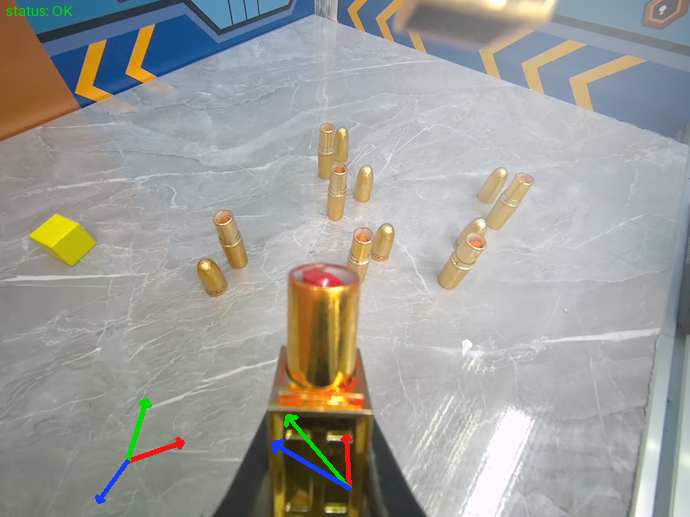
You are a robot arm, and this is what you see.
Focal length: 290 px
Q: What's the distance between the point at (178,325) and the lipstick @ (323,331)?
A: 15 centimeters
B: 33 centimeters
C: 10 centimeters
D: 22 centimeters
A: D
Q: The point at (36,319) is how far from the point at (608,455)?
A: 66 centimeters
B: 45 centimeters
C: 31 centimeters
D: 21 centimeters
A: B
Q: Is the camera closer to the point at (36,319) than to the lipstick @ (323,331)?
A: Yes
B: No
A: B
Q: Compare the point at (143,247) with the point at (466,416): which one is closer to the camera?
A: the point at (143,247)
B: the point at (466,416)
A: B
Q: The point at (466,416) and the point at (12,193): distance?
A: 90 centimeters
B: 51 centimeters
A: B
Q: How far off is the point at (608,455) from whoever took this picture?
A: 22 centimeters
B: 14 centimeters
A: A
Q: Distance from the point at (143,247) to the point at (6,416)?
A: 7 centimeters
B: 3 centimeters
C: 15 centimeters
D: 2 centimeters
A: C
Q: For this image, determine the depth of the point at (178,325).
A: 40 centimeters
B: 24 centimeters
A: B
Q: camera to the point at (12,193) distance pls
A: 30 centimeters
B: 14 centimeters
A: A
